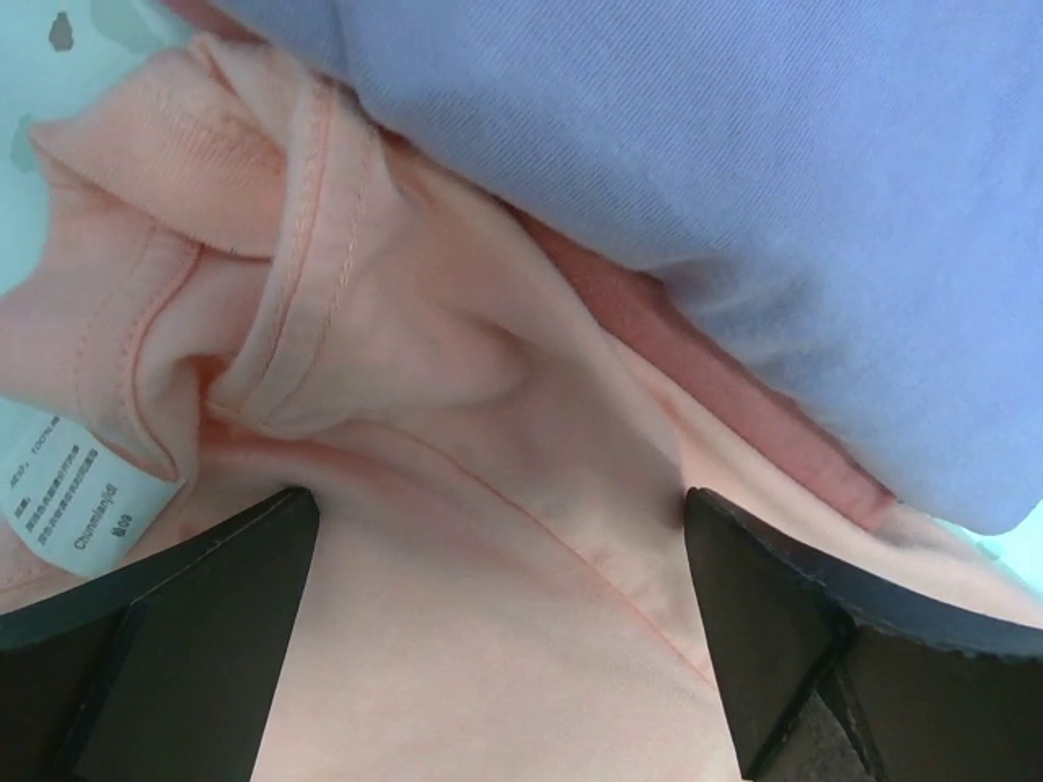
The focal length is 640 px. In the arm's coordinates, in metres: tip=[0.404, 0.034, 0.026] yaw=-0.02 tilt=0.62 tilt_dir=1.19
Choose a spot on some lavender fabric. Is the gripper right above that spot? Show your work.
Lavender fabric: pixel (734, 163)
Going straight down, the gripper lands at: (496, 501)
Offset right in the image ≈ 0.026 m
Offset up in the image ≈ 0.072 m
Image right, in the arm's axes = (cos(yaw), sin(yaw)) = (cos(-0.02), sin(-0.02)) = (1.000, -0.020)
Image up, in the arm's axes = (-sin(yaw), cos(yaw)) = (0.020, 1.000)
Move = offset right × image right + offset up × image up = 0.026 × (1.000, -0.020) + 0.072 × (0.020, 1.000) = (0.027, 0.071) m
Goal = tip + move = (0.404, 0.034) + (0.027, 0.071) = (0.431, 0.105) m
Distance to move = √(0.027² + 0.071²) = 0.076 m
Lined up (within 0.02 m)? 0.076 ≥ 0.02, so no
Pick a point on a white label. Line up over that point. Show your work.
White label: pixel (66, 491)
Going straight down, the gripper lands at: (496, 501)
Offset right in the image ≈ -0.083 m
Offset up in the image ≈ 0.013 m
Image right, in the arm's axes = (cos(yaw), sin(yaw)) = (cos(-0.02), sin(-0.02)) = (1.000, -0.020)
Image up, in the arm's axes = (-sin(yaw), cos(yaw)) = (0.020, 1.000)
Move = offset right × image right + offset up × image up = -0.083 × (1.000, -0.020) + 0.013 × (0.020, 1.000) = (-0.083, 0.015) m
Goal = tip + move = (0.404, 0.034) + (-0.083, 0.015) = (0.321, 0.049) m
Distance to move = √((-0.083)² + 0.015²) = 0.084 m
Lined up before moving (within 0.02 m)? 0.084 ≥ 0.02, so no
